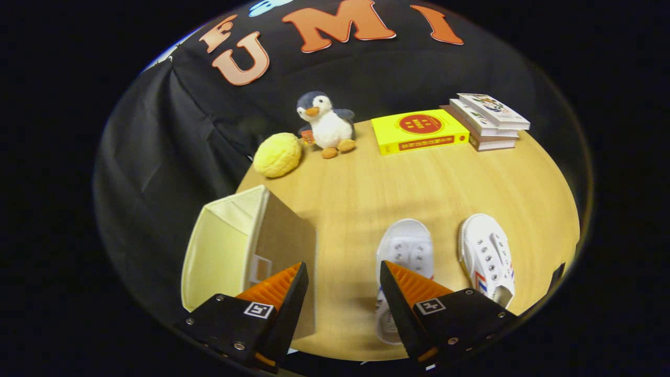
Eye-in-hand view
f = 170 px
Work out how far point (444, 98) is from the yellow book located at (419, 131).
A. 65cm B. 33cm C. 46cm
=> B
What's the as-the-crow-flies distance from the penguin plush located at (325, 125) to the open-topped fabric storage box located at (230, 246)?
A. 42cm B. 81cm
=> A
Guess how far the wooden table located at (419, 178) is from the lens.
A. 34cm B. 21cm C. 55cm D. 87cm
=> A
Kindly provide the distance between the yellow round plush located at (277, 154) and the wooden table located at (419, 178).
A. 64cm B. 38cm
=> B
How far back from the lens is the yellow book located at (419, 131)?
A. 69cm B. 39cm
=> B
